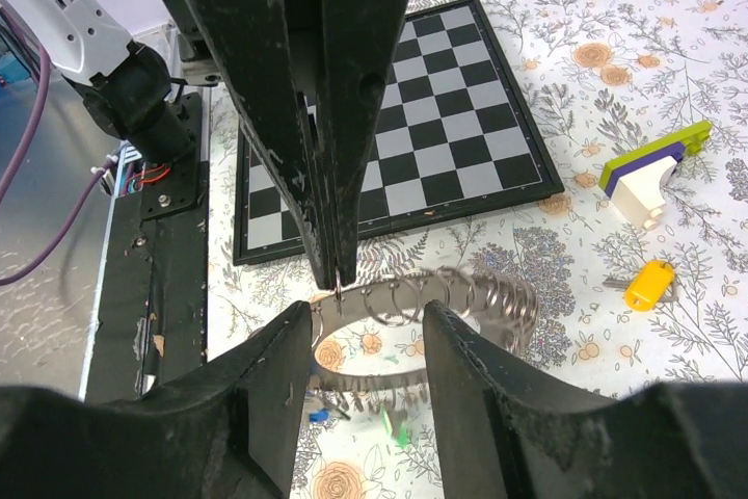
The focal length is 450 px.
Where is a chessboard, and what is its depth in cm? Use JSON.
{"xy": [460, 163], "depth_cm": 43.7}
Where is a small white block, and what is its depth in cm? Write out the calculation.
Pixel: (638, 200)
Endpoints: (632, 224), (648, 165)
Size in pixels = √((648 - 632)² + (224 - 165)²) = 61 px
Real size ≈ 5.1 cm
Depth = focal length · real size / size in pixels = 450 · 5.1 / 61 = 37.6 cm
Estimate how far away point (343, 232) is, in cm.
15.6
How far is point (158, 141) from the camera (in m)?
0.52
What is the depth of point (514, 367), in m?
0.09
